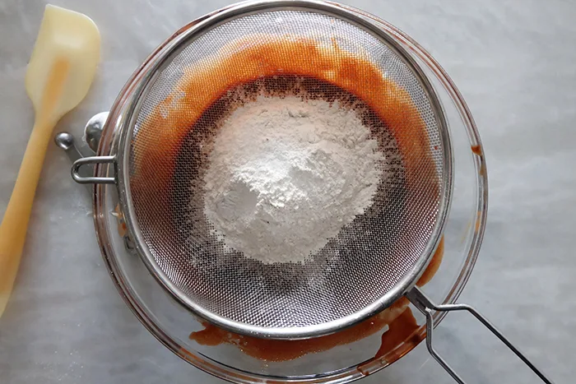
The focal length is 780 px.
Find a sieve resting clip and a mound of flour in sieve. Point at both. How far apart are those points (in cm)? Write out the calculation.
Sieve resting clip: pixel (93, 178), depth ≈ 47.6 cm
Mound of flour in sieve: pixel (288, 177), depth ≈ 48.6 cm
Offset across the image ≈ 11.9 cm
Depth offset = 48.6 − 47.6 = 1.0 cm
Distance = √(offset across the image² + depth offset²) = √(11.9² + 1.0²) = 11.9 cm
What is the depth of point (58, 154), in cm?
54.7
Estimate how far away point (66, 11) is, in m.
0.548
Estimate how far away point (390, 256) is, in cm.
51.4
